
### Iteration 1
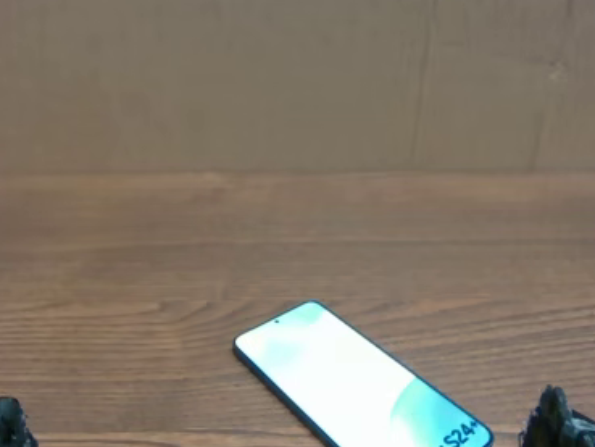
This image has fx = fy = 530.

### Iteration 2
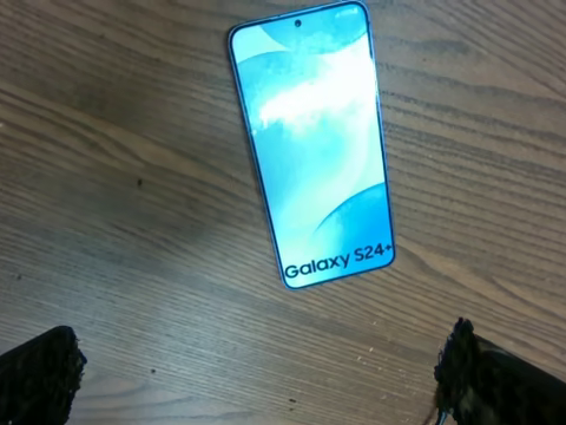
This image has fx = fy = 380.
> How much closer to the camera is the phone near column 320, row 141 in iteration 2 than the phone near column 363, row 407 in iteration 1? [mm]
82
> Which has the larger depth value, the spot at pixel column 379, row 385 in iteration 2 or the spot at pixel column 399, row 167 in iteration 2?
spot at pixel column 379, row 385 in iteration 2
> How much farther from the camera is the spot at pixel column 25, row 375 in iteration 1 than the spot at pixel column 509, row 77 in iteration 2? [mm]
96
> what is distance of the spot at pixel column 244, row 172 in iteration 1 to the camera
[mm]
621
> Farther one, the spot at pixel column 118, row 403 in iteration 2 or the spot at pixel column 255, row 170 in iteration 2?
spot at pixel column 118, row 403 in iteration 2
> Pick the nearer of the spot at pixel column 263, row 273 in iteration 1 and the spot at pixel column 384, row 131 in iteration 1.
spot at pixel column 263, row 273 in iteration 1
